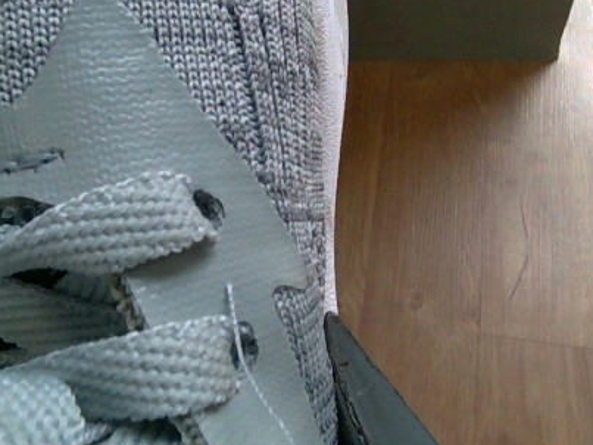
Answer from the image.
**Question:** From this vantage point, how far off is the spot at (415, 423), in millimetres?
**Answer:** 74 mm

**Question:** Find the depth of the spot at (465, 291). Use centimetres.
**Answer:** 55.4 cm

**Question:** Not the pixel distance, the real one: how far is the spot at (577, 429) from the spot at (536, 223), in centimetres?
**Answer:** 18.5 cm

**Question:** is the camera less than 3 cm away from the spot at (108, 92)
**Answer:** No

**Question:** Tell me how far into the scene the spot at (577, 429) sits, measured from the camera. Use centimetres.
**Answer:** 49.4 cm

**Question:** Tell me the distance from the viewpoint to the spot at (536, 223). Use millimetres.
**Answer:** 573 mm

